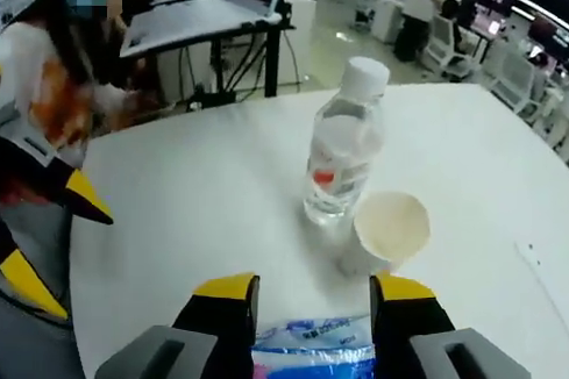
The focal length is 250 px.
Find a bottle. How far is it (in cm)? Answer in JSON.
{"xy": [349, 128], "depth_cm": 18.2}
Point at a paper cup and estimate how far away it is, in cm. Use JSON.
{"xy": [391, 229], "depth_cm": 19.4}
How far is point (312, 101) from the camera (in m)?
0.46
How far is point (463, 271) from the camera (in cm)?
23.7
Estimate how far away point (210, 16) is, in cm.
36.5
